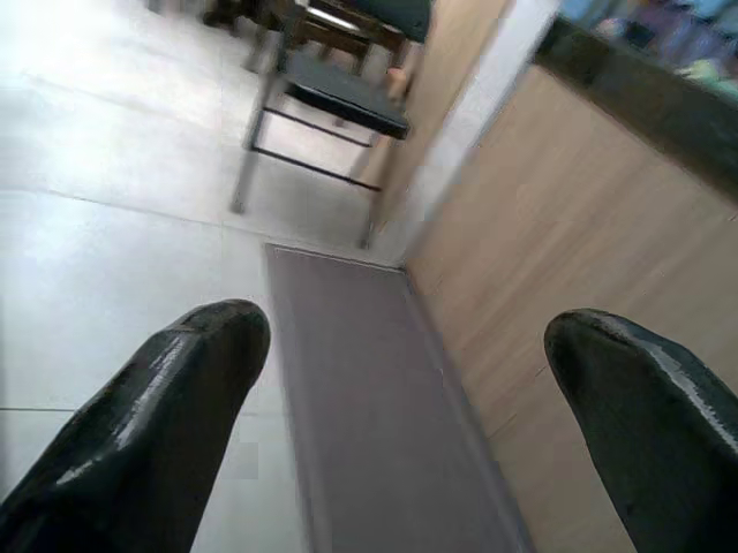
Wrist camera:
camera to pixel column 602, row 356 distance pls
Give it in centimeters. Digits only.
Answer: 8.4
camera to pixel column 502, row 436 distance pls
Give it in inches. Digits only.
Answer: 41.3
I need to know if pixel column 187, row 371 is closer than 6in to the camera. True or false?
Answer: True
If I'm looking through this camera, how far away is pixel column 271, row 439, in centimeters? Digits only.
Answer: 86.5
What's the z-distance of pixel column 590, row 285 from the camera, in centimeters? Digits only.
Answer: 91.8
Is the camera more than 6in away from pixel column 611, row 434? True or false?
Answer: False
